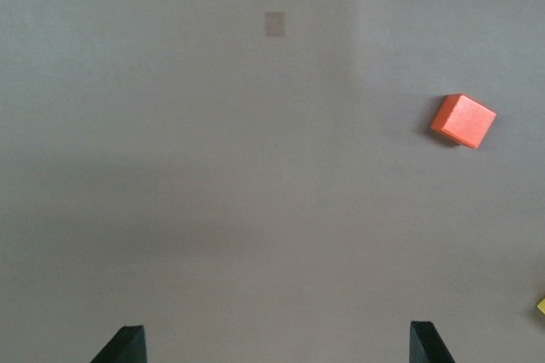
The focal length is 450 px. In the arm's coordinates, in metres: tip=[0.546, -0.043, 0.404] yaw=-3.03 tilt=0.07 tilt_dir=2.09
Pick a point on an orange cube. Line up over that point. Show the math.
Orange cube: at (462, 120)
Going straight down, the gripper lands at: (292, 164)
Gap right in the image ≈ 0.200 m
Gap up in the image ≈ 0.054 m
Image right, in the arm's axes = (cos(yaw), sin(yaw)) = (cos(-3.03), sin(-3.03)) = (-0.994, -0.111)
Image up, in the arm's axes = (-sin(yaw), cos(yaw)) = (0.111, -0.994)
Move = gap right × image right + gap up × image up = 0.200 × (-0.994, -0.111) + 0.054 × (0.111, -0.994) = (-0.193, -0.076) m
New position = tip + move = (0.546, -0.043) + (-0.193, -0.076) = (0.353, -0.119) m
Distance to move = √((-0.193)² + (-0.076)²) = 0.207 m
Lined up to begin with (within 0.02 m)? 0.207 ≥ 0.02, so no
